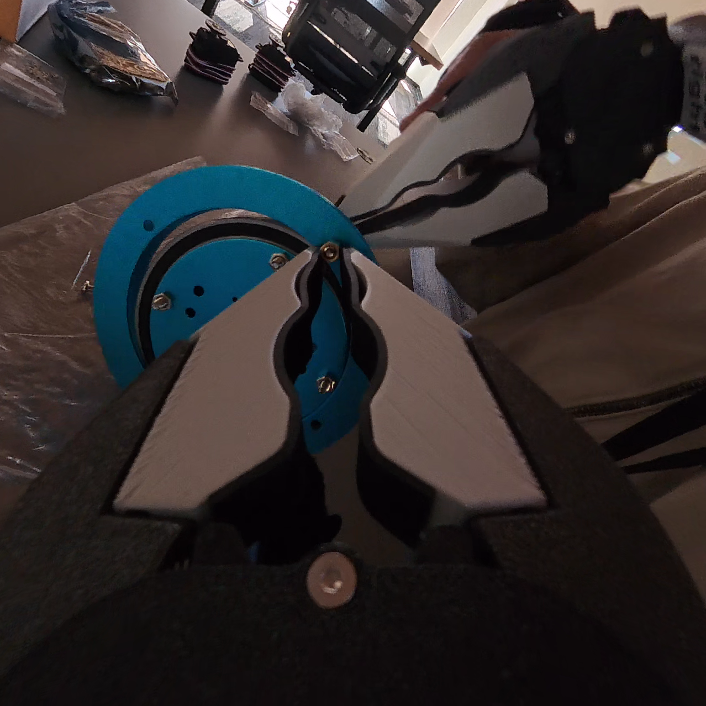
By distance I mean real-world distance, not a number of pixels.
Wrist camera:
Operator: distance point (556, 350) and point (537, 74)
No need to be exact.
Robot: A string stretched from point (556, 350) to point (537, 74) would measure 18 cm.
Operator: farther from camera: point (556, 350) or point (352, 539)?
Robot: Of point (556, 350) and point (352, 539), the more distant from the viewpoint is point (556, 350).
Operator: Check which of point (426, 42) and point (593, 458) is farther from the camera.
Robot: Comparing point (426, 42) with point (593, 458), the object at greater depth is point (426, 42).
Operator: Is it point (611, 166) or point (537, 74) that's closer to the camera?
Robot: Of point (611, 166) and point (537, 74), the camera is closer to point (537, 74).
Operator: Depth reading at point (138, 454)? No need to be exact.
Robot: In this image, the depth of point (138, 454) is roughly 7 cm.
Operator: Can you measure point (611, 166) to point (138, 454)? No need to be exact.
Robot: Between point (611, 166) and point (138, 454), the distance is 22 cm.
